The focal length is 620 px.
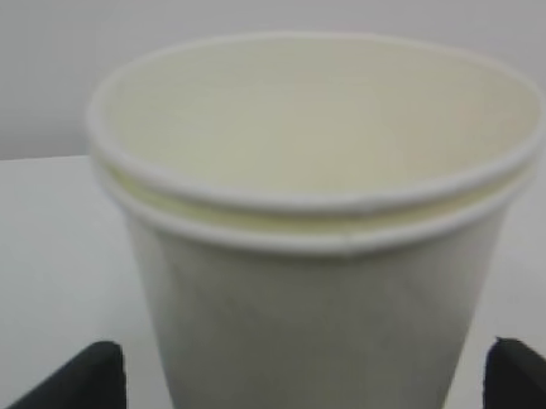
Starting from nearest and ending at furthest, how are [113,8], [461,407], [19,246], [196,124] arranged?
1. [196,124]
2. [461,407]
3. [19,246]
4. [113,8]

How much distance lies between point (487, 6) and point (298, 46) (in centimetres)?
20.2

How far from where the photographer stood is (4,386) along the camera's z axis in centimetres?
15.4

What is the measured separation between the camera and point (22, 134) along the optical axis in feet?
0.929

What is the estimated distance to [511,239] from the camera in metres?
0.213

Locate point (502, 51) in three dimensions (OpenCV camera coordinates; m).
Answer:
(0.110, -0.074, 0.299)

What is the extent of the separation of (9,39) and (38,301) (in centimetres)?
12.7

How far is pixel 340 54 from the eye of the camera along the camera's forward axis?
4.64 inches

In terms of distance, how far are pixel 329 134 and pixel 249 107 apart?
0.057 feet

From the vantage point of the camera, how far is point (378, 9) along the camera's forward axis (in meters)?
0.277

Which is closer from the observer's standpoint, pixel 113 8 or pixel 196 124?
pixel 196 124

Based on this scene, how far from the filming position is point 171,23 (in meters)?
0.267

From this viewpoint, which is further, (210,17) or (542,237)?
(210,17)

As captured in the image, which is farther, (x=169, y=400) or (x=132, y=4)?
(x=132, y=4)

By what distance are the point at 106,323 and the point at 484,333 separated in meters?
0.105

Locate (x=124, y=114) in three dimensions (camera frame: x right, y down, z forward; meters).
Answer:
(-0.022, -0.013, 0.095)

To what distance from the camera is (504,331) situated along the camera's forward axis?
6.76 inches

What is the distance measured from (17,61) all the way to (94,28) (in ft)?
0.114

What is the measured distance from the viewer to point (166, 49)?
0.894ft

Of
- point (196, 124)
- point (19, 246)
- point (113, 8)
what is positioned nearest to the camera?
point (196, 124)

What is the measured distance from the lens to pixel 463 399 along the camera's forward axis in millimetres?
150

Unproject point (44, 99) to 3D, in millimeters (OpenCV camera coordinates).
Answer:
(-98, -45, 276)

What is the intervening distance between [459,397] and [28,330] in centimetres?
11.5
